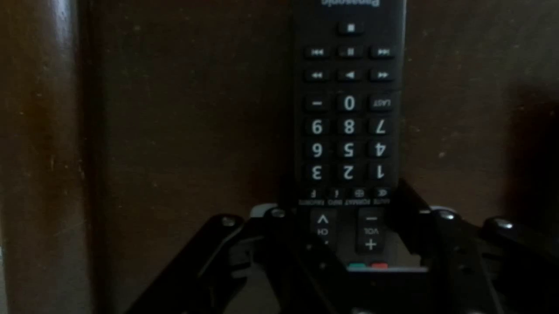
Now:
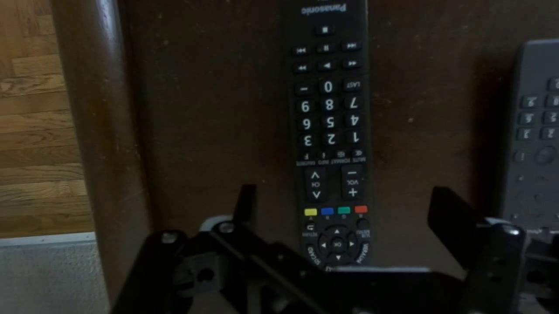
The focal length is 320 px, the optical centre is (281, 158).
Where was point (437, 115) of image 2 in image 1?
[475, 152]
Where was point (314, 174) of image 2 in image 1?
[322, 218]
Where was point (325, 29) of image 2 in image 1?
[350, 27]
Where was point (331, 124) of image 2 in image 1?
[349, 153]
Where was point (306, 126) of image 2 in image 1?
[316, 153]
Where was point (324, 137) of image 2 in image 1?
[339, 169]
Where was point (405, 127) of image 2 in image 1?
[434, 164]
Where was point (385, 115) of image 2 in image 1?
[412, 146]
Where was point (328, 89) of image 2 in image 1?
[349, 106]
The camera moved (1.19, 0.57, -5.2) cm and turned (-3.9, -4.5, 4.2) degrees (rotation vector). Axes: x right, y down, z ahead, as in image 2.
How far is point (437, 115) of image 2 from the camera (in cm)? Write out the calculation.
Same point in image 1: (475, 152)
Lens distortion: small
Without the rotation = (475, 152) rotated by (3.9, 4.5, -4.2) degrees = (510, 113)
Parallax in x = 510 − 437 = 73 px
Pixels from centre = 510 − 281 = 229 px
Depth = (focal length × move right − pixels from centre × move ahead) ÷ parallax = (320 × 1.19 − 229 × (-5.2)) ÷ 73 = (380.8 − (-1190.8)) ÷ 73 = 1571.6 ÷ 73 = 21.5 cm
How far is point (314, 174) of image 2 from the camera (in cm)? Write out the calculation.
Same point in image 1: (322, 218)
Lens distortion: small
Without the rotation = (322, 218) rotated by (3.9, 4.5, -4.2) degrees = (351, 192)
Parallax in x = 351 − 314 = 37 px
Pixels from centre = 351 − 281 = 70 px
Depth = (focal length × move right − pixels from centre × move ahead) ÷ parallax = (320 × 1.19 − 70 × (-5.2)) ÷ 37 = (380.8 − (-364)) ÷ 37 = 744.8 ÷ 37 = 20.1 cm
